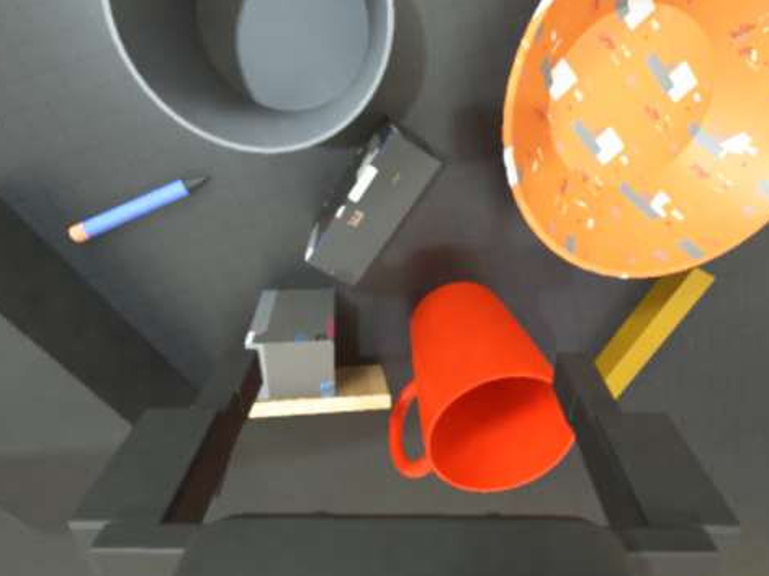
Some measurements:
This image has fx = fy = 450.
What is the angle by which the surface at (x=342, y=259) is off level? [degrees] 0 degrees
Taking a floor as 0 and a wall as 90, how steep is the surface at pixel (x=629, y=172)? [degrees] 0 degrees
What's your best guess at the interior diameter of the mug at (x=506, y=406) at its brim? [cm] 9 cm
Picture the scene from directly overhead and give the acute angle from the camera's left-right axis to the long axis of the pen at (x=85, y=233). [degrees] 23 degrees
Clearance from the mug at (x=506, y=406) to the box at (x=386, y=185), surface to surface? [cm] 7 cm
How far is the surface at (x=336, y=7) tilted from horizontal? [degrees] 0 degrees
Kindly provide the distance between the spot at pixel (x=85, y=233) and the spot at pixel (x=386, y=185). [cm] 21 cm
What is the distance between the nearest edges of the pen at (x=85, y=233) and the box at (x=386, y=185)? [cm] 7 cm
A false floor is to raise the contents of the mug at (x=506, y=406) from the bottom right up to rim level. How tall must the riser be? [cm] 12 cm
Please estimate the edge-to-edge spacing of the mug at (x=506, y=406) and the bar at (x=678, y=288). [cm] 10 cm
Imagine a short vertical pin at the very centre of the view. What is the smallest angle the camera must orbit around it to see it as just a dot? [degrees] 30 degrees
